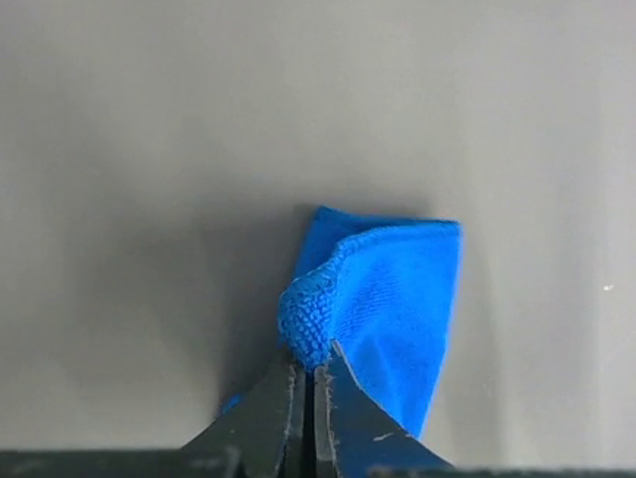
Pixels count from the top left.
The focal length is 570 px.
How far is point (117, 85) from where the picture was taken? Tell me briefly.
The estimated depth of point (117, 85) from the camera is 15.5 centimeters.
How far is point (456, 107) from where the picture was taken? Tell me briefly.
The estimated depth of point (456, 107) from the camera is 24.3 centimeters.
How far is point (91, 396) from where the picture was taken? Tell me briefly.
The estimated depth of point (91, 396) from the camera is 15.9 centimeters.
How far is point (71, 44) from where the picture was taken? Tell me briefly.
The estimated depth of point (71, 44) from the camera is 14.7 centimeters.
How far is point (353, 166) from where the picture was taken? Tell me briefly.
The estimated depth of point (353, 166) from the camera is 21.1 centimeters.
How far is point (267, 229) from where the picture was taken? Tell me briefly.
The estimated depth of point (267, 229) from the camera is 19.1 centimeters.
